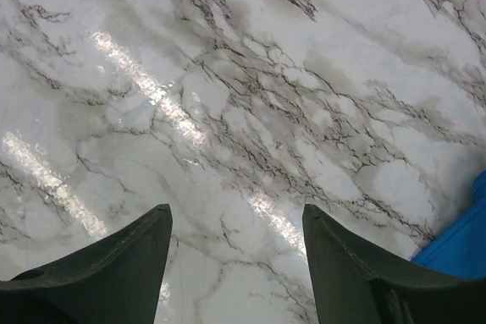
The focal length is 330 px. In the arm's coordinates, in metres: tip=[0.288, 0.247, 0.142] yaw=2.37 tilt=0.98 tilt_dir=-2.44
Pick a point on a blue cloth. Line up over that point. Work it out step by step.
Blue cloth: pixel (477, 247)
Going straight down, the gripper lands at: (219, 208)
Error right in the picture ≈ 0.205 m
Error up in the picture ≈ -0.033 m
Picture right, in the arm's axes = (cos(yaw), sin(yaw)) = (cos(2.37), sin(2.37)) = (-0.717, 0.697)
Picture up, in the arm's axes = (-sin(yaw), cos(yaw)) = (-0.697, -0.717)
Move = error right × picture right + error up × picture up = 0.205 × (-0.717, 0.697) + (-0.033) × (-0.697, -0.717) = (-0.124, 0.167) m
Target = tip + move = (0.288, 0.247) + (-0.124, 0.167) = (0.164, 0.414) m
Length of the move = √((-0.124)² + 0.167²) = 0.208 m
Lined up before the move (within 0.02 m)? 0.208 ≥ 0.02, so no
